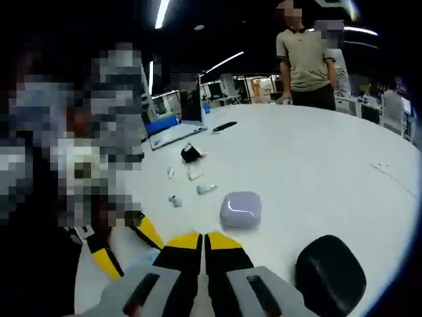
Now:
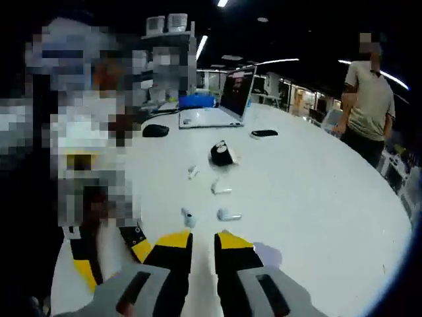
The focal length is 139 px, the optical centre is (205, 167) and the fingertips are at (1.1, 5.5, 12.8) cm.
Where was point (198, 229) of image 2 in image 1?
[186, 207]
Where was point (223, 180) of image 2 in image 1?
[196, 170]
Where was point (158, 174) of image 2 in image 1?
[144, 184]
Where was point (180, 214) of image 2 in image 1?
[168, 201]
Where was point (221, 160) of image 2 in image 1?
[191, 157]
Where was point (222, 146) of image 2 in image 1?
[187, 145]
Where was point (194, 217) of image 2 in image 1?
[179, 198]
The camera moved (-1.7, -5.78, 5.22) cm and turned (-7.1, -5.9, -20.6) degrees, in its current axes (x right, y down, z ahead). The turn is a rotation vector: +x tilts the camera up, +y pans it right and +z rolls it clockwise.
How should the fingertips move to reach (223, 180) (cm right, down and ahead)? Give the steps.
Match in image 1: (196, 170)
Lens distortion: small
Without the rotation = (196, 170) rotated by (7.1, 5.9, 20.6) degrees = (213, 152)
Parallax in y = 152 - 180 = -28 px
Pixels from centre = 152 - 167 = -15 px
Depth = (focal length * move down - pixels from centre * move ahead) / parallax = (139 * (-5.78) - (-15) * 5.22) / (-28) = (-803.42 - (-78.3)) / (-28) = -725.12 / (-28) = 25.9 cm
Right of the camera = (x - centre x) * depth / focal length = (223 - 205) * 25.9 / 139 = 3.4 cm
Down from the camera = (y - centre y) * depth / focal length = (180 - 167) * 25.9 / 139 = 2.4 cm
Offset = (right, down, depth) - fingertips = (3.4, 2.4, 25.9) - (1.1, 5.5, 12.8) = (2.3, -3.1, 13.1) cm
Is that point where the fingertips would close? no
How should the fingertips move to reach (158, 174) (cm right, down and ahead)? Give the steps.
Match in image 1: (144, 184)
Lens distortion: small
Without the rotation = (144, 184) rotated by (7.1, 5.9, 20.6) degrees = (161, 148)
Parallax in y = 148 - 174 = -26 px
Pixels from centre = 148 - 167 = -19 px
Depth = (focal length * move down - pixels from centre * move ahead) / parallax = (139 * (-5.78) - (-19) * 5.22) / (-26) = (-803.42 - (-99.18)) / (-26) = -704.24 / (-26) = 27.1 cm
Right of the camera: about -9.6 cm
Down from the camera: about 1.4 cm
Offset = (right, down, depth) - fingertips = (-9.6, 1.4, 27.1) - (1.1, 5.5, 12.8) = (-10.7, -4.1, 14.3) cm
Is that point where the fingertips would close? no
